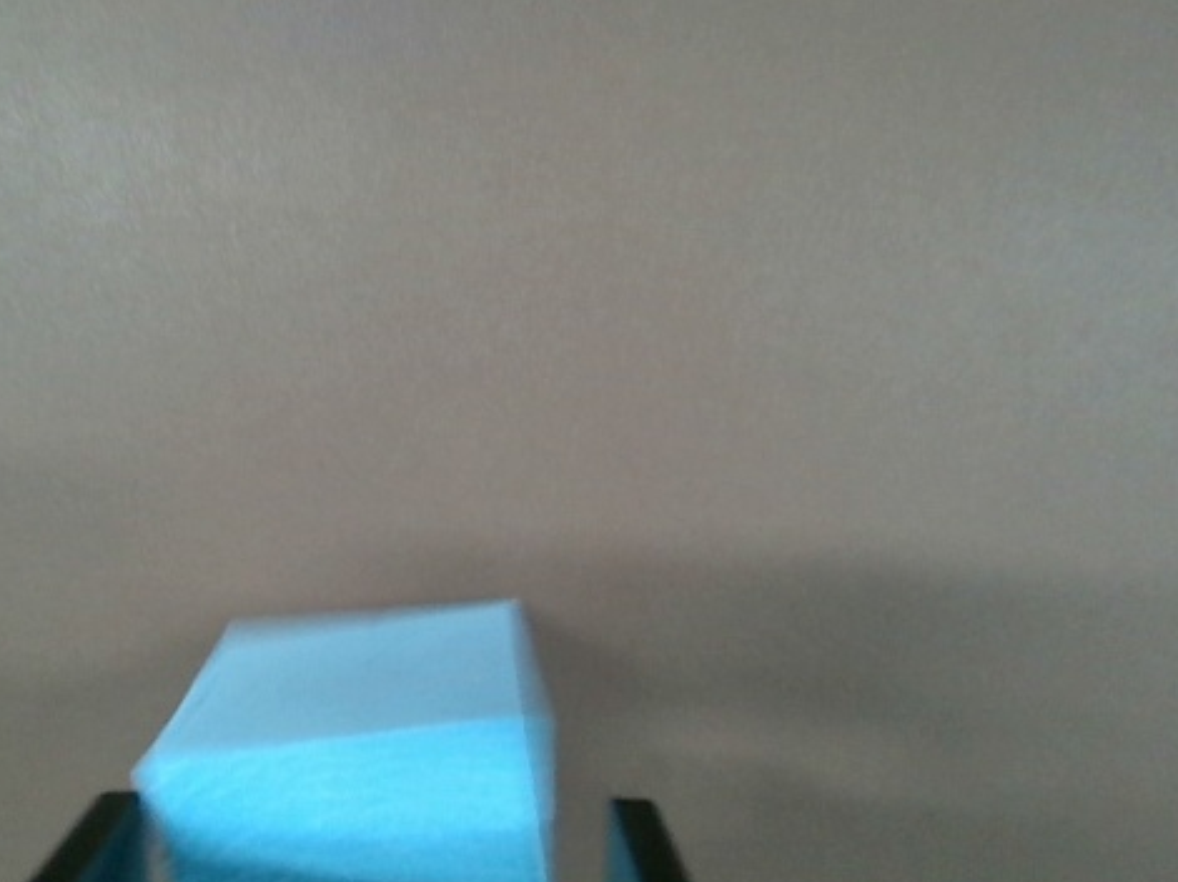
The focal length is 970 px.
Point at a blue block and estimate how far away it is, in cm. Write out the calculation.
Pixel: (344, 785)
Opposite edges: (171, 859), (551, 838)
Span in pixels = √((551 - 171)² + (859 - 838)²) = 381 px
Actual span ≈ 5.4 cm
Distance from the camera = focal length × actual span / span in pixels = 970 × 5.4 / 381 = 13.7 cm
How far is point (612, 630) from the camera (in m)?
0.20
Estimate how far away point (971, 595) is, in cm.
19.5
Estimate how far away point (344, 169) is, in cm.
19.0
